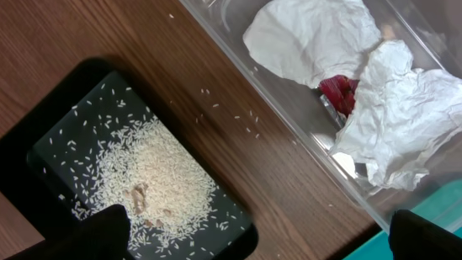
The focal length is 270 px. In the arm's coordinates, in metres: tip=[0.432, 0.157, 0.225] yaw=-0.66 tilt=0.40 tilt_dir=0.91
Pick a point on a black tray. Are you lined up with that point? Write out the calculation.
Black tray: at (30, 177)
Spot straight below the gripper: (259, 140)
Error right in the picture ≈ -0.280 m
Error up in the picture ≈ -0.047 m
Picture right, in the arm's axes = (cos(yaw), sin(yaw)) = (cos(-0.66), sin(-0.66)) = (0.790, -0.613)
Picture up, in the arm's axes = (-sin(yaw), cos(yaw)) = (0.613, 0.790)
Move = error right * picture right + error up * picture up = -0.280 * (0.790, -0.613) + (-0.047) * (0.613, 0.790) = (-0.250, 0.135) m
Goal = tip + move = (0.432, 0.157) + (-0.250, 0.135) = (0.182, 0.292) m
Distance to move = sqrt((-0.250)^2 + 0.135^2) = 0.284 m
Lined up (within 0.02 m)? 0.284 >= 0.02, so no
